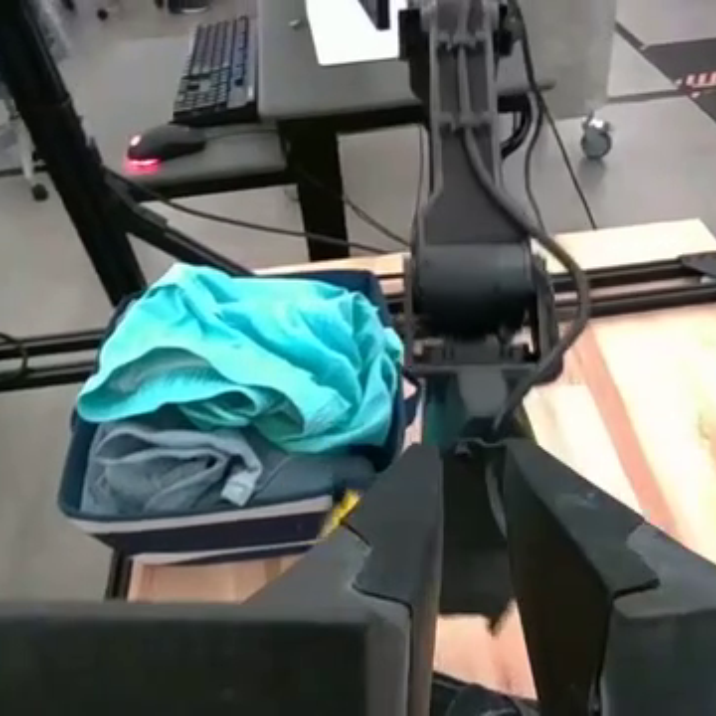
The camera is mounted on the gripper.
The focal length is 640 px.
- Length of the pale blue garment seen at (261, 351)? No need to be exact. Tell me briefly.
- close to 251 mm
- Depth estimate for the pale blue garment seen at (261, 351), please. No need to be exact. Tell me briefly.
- That's 544 mm.
